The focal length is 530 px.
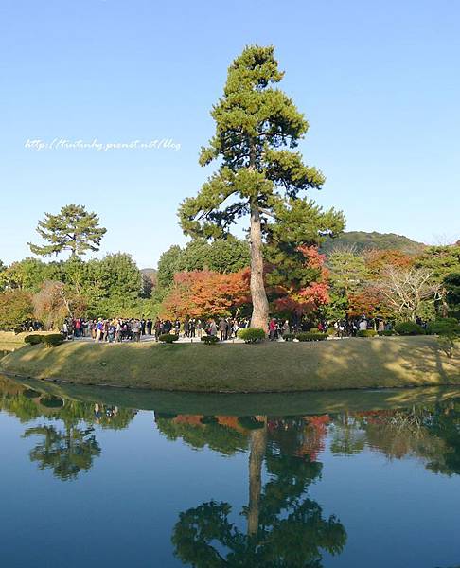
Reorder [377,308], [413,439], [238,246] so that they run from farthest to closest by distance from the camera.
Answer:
[238,246], [377,308], [413,439]

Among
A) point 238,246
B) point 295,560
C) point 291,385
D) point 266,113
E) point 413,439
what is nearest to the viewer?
point 295,560

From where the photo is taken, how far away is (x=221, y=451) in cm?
1791

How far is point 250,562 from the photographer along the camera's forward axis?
33.1 ft

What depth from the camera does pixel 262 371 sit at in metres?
29.3

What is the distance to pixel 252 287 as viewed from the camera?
35938mm

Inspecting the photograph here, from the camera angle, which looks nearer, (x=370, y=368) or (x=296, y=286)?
(x=370, y=368)

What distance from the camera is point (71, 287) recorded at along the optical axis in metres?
70.6

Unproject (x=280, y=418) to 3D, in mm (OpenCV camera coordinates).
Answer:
(2120, 5646, 22328)

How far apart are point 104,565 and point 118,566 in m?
0.26

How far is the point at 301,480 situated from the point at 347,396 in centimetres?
1351

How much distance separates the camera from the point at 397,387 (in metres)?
30.0

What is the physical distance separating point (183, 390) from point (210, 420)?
697cm

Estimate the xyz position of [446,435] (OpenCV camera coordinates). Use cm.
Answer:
(793, 557, 1955)

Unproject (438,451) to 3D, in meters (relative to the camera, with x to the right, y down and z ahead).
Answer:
(6.88, 5.51, 17.58)

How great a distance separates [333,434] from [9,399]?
1785 centimetres

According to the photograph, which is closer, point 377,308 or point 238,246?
point 377,308

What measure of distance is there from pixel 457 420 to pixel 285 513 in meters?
12.6

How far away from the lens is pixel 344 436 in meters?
19.2

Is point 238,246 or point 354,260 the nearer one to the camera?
point 354,260

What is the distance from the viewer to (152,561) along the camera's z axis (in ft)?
32.6

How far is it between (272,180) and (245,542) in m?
28.5

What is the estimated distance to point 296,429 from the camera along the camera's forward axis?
20.5 m
